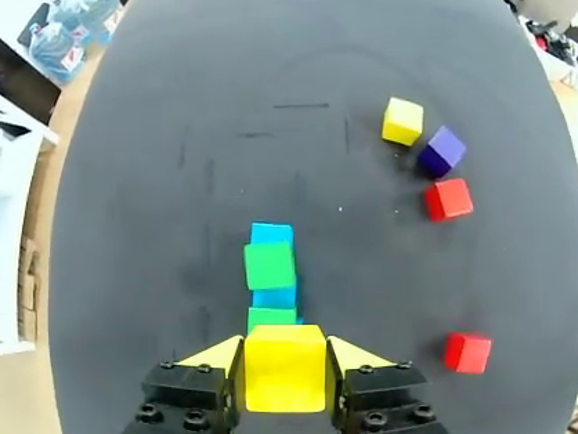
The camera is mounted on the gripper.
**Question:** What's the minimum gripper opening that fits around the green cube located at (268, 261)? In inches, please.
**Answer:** 1.2 in

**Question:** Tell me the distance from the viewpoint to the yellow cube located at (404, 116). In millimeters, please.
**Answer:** About 229 mm.

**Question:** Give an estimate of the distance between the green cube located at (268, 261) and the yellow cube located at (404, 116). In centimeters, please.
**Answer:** Just about 17.3 cm.

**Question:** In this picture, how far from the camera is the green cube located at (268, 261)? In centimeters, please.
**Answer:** I'd say 19.0 cm.

